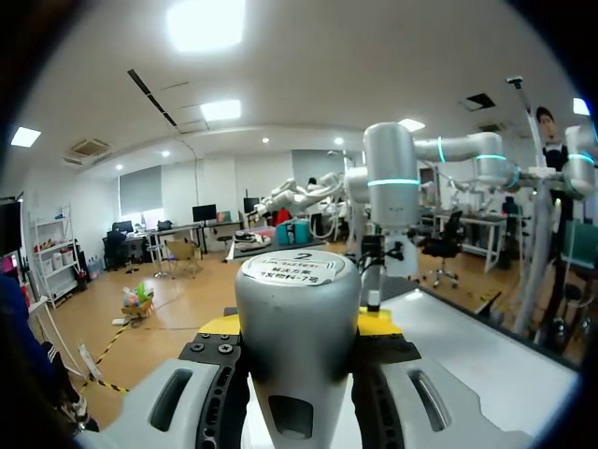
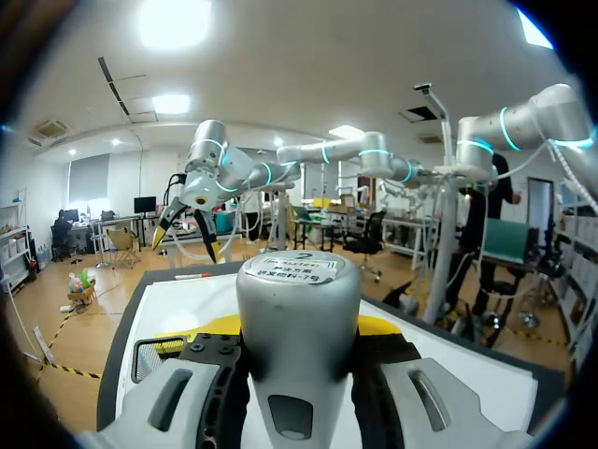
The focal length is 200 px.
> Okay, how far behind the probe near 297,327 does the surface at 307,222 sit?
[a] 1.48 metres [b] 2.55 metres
[b] 2.55 metres
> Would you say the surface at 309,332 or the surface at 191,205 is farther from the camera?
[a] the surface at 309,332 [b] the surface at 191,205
[b] the surface at 191,205
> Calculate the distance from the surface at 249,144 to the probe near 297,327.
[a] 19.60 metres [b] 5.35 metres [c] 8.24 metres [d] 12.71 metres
[b] 5.35 metres
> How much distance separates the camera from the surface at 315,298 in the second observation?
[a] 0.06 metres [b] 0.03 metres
[a] 0.06 metres
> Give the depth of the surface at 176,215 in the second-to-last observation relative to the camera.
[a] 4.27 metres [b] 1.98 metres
[a] 4.27 metres
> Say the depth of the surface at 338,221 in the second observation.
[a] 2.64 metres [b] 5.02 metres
[a] 2.64 metres
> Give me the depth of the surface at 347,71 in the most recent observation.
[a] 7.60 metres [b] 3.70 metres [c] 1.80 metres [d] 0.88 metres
[c] 1.80 metres
